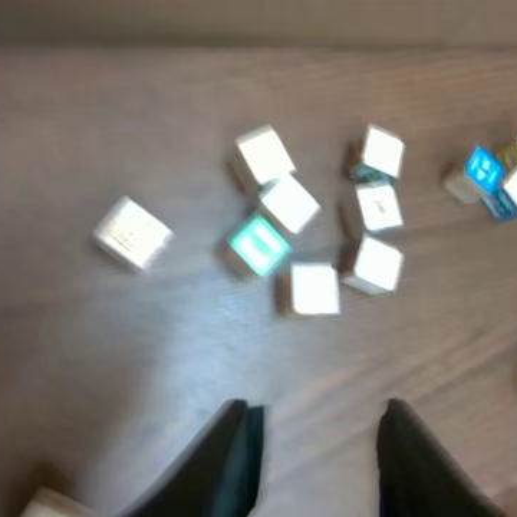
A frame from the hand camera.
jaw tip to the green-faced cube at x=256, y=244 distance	209 mm
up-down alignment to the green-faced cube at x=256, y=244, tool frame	Down 51 mm
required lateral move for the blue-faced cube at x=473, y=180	Right
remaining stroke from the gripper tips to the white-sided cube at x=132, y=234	178 mm
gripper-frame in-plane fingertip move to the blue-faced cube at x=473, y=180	Right 134 mm, down 34 mm
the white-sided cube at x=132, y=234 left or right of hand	Left
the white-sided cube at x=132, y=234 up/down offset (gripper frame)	Down 34 mm
